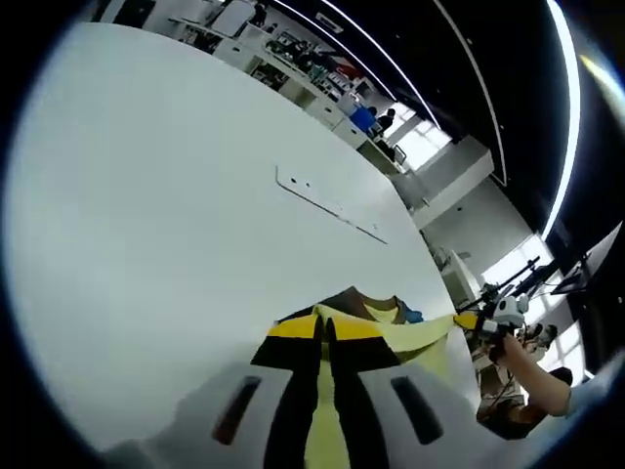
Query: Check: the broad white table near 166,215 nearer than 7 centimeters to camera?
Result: nope
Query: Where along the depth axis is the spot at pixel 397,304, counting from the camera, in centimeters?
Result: 31.0
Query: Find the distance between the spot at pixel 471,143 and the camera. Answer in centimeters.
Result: 328.7
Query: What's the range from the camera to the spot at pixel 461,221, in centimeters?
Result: 411.7
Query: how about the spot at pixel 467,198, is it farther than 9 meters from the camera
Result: nope
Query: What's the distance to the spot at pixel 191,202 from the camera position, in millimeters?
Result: 164
